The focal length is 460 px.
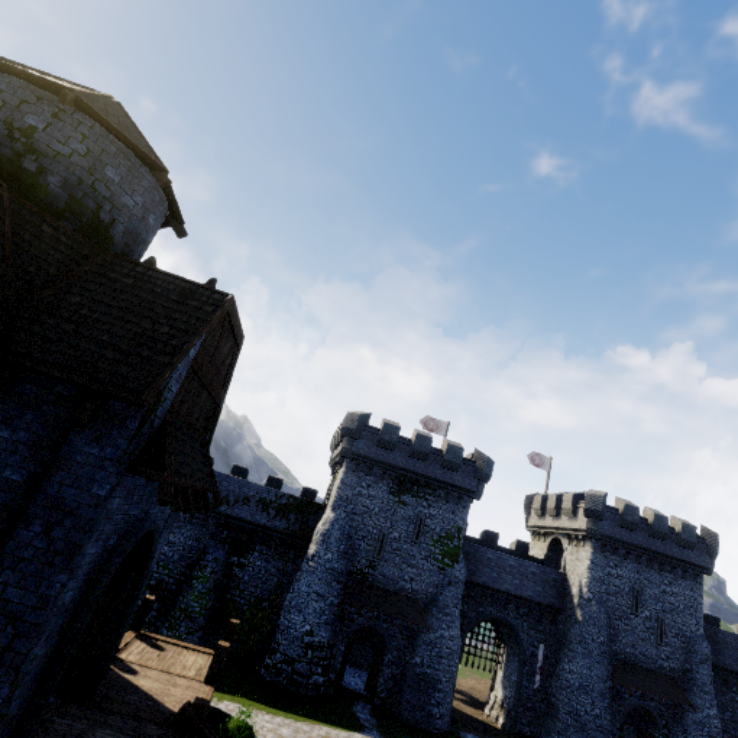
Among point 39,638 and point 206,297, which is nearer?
point 39,638

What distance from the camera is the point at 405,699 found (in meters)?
30.5

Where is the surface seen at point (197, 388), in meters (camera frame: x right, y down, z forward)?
(-4.05, 0.42, 11.46)

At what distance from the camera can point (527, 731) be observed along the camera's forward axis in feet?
114

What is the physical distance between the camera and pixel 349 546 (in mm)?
32964

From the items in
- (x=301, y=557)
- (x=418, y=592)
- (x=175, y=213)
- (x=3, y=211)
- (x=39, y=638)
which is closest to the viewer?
(x=39, y=638)

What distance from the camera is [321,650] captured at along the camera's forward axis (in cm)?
3043

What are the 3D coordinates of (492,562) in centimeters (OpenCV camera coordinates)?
(980, 1490, 3686)

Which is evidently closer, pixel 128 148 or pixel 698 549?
pixel 128 148

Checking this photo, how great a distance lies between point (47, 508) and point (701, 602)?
44322mm

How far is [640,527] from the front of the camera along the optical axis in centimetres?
3603

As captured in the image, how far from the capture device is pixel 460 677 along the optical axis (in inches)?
1962

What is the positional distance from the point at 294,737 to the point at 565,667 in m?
20.7

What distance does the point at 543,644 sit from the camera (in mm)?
35377

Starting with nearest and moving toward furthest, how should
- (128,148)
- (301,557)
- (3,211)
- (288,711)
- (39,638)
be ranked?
1. (39,638)
2. (3,211)
3. (128,148)
4. (288,711)
5. (301,557)

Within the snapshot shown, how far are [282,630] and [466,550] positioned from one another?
47.4 ft

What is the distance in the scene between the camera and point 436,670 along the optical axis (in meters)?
31.0

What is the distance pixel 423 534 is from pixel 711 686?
76.8 feet

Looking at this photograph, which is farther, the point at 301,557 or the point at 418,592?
the point at 301,557

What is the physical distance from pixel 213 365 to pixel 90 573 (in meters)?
4.98

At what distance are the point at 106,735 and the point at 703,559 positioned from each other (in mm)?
41595

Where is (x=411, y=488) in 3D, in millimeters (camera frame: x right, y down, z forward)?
(3291, 8628, 34643)

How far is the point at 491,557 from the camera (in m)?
36.9
